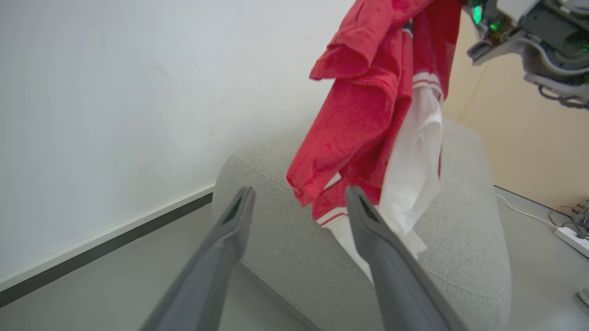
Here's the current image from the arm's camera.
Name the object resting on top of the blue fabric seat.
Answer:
The fabric seat is grey rather than blue, and a red and white garment hangs over it.
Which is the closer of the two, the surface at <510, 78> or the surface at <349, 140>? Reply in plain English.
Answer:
The surface at <349, 140> is closer.
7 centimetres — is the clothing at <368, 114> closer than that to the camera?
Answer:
No.
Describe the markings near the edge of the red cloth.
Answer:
Thin red and white stripes
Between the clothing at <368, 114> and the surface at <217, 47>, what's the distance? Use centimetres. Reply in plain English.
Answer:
Best guess: 55.5 centimetres.
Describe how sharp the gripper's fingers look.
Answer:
Blurry and out of focus
